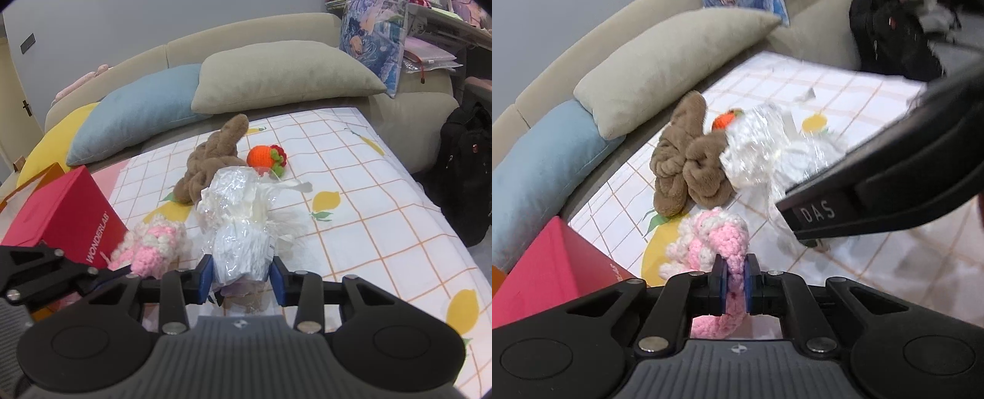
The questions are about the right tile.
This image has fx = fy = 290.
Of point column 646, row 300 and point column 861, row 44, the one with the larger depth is point column 861, row 44.
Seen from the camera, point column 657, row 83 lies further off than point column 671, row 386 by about 0.438 m.
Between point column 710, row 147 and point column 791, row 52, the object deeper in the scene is point column 791, row 52.
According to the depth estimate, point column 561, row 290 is 0.124 m from the camera.
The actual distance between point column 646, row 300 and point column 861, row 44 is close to 0.825 m.
